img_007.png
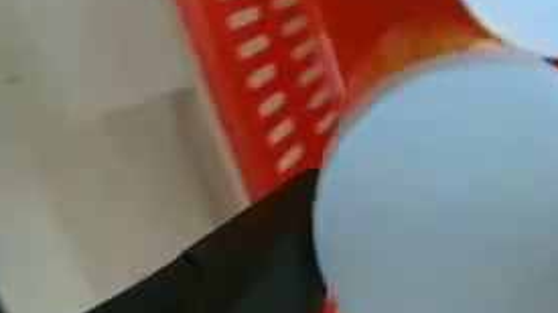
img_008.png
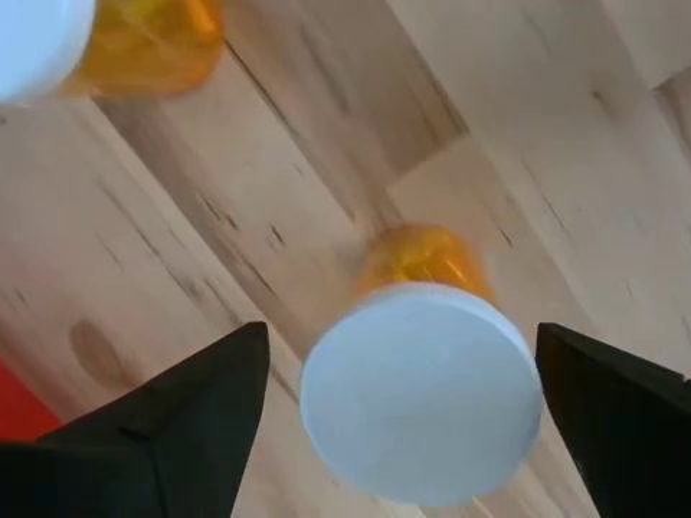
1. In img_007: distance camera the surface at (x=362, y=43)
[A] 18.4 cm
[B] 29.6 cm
A
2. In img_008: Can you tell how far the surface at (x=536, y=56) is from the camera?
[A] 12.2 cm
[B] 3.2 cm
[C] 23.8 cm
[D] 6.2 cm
A
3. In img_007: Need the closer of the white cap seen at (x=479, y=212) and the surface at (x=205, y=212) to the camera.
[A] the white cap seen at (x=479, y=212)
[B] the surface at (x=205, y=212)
A
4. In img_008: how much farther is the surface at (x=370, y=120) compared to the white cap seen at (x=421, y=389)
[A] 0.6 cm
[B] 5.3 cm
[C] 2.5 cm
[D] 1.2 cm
B
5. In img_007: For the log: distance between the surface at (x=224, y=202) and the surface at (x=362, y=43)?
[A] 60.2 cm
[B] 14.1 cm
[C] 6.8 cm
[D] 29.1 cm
C
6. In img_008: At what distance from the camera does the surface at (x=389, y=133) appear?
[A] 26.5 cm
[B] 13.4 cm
B
